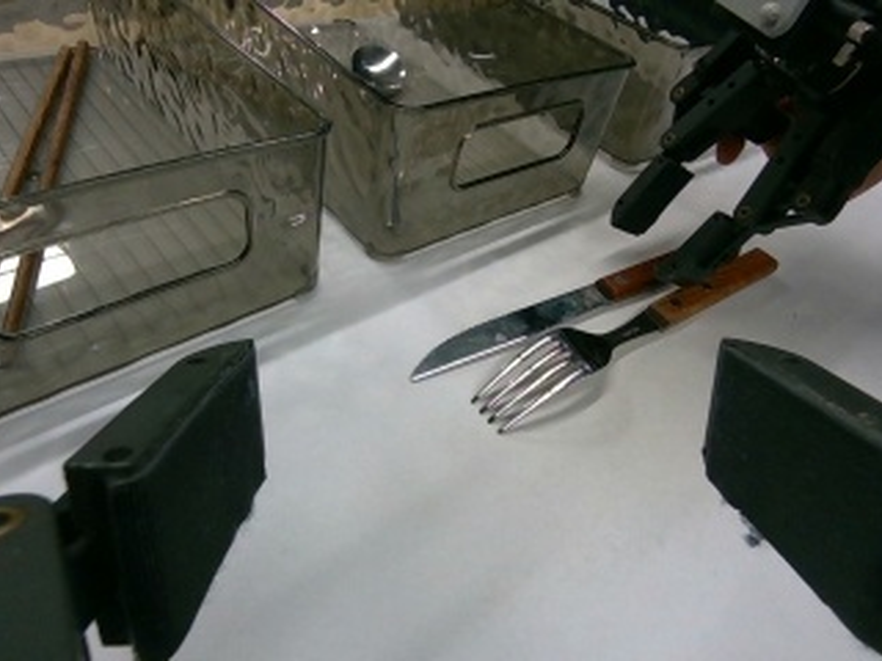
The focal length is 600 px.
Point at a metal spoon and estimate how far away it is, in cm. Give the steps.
Location: (378, 67)
Edges: (360, 48), (401, 88)
Span in the image = √((401 − 360)² + (88 − 48)²) = 57 px
Real span ≈ 3.8 cm
Distance from the camera = focal length × real span / span in the image = 600 × 3.8 / 57 = 40.0 cm
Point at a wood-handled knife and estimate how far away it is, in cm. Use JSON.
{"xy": [621, 285], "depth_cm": 28.2}
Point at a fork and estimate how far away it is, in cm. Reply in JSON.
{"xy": [569, 353], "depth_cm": 23.7}
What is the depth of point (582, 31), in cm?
31.8
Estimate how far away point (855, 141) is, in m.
0.22
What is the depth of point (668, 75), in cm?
33.7
